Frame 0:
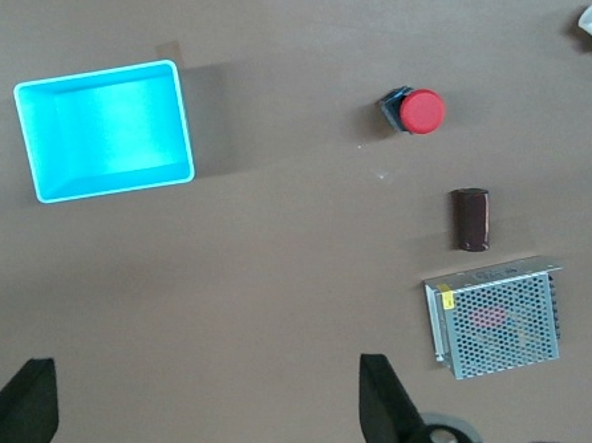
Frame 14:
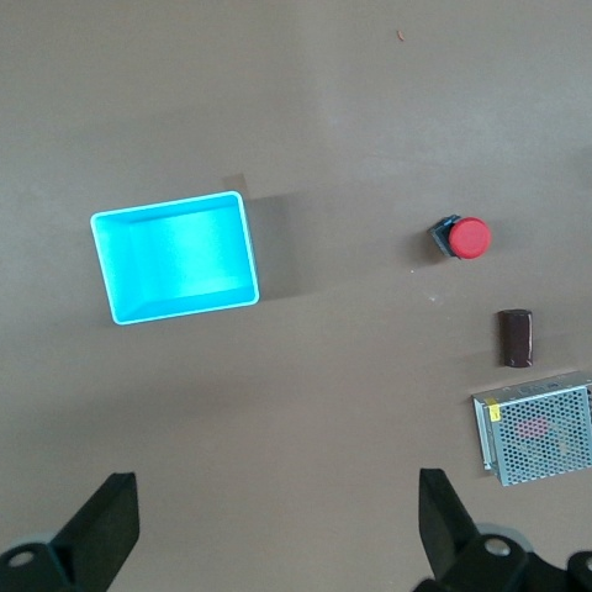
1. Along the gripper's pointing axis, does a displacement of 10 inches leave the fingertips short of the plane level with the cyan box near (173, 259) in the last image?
yes
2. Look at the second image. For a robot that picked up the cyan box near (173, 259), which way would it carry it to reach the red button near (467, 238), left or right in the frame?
right
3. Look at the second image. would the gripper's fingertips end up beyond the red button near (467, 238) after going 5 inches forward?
no
